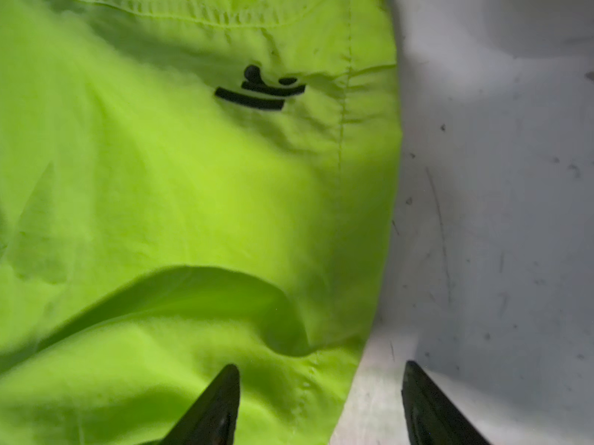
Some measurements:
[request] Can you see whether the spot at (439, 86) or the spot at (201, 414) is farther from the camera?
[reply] the spot at (439, 86)
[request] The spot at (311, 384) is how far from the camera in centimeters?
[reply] 10.9 cm
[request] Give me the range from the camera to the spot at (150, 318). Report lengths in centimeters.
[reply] 12.7 cm
